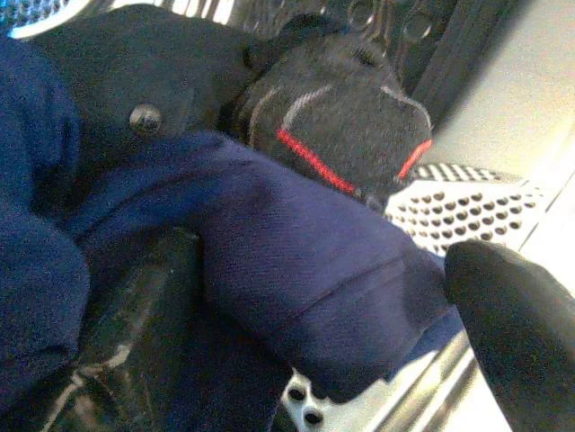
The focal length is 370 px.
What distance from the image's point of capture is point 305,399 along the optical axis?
12.9cm

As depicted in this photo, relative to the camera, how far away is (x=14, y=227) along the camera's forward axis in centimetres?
6.1

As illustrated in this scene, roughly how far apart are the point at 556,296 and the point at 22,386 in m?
0.091

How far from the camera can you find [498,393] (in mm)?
76

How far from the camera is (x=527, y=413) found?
0.067 meters

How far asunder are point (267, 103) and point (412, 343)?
8.9cm

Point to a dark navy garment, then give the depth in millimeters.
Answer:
[296, 261], 81 millimeters

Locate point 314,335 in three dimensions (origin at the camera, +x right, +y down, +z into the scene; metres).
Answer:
(0.005, 0.026, 0.079)

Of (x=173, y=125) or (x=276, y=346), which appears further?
(x=173, y=125)

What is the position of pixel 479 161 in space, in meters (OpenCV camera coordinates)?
(0.107, -0.030, 0.206)

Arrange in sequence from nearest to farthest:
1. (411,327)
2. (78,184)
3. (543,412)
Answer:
(543,412) < (411,327) < (78,184)

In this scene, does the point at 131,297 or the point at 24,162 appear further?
the point at 24,162

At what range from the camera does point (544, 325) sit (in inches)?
2.56

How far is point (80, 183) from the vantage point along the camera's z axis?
12.4 cm

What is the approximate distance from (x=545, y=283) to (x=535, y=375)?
1.8 centimetres

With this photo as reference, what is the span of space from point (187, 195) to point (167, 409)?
0.050 metres

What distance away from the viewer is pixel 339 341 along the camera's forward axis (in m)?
0.080

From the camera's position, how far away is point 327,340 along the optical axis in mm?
79
